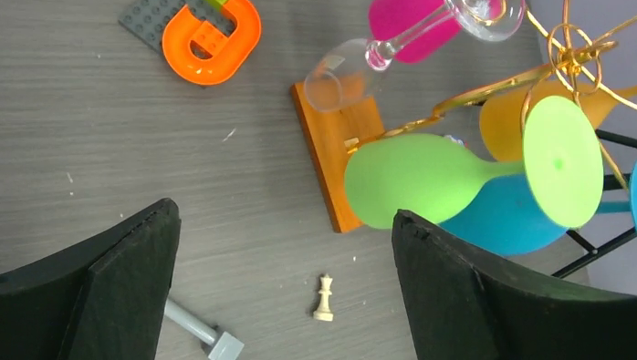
Q1. Along the viewing direction, how far away is the spot at [218, 295]?
A1. 46.7cm.

Q2. Based on this photo, what's the distance between the spot at [184, 225] and the spot at [497, 165]?
A2. Best guess: 34.0cm.

Q3. Between the spot at [137, 231] and the spot at [151, 19], what's the distance?
A3. Approximately 44.2cm.

Q4. please estimate depth for the spot at [220, 252]
A4. Around 47.4cm.

Q5. What's the depth to the spot at [137, 231]?
A5. It's 10.6cm away.

Q6. Please tell me the depth of the spot at [269, 279] as seen from the camera.
A6. Somewhere near 49.9cm.

Q7. Give me the depth of the spot at [497, 165].
A7. Somewhere near 28.8cm.

Q8. What's the depth of the spot at [184, 225] in this frame?
A8. 45.9cm from the camera.

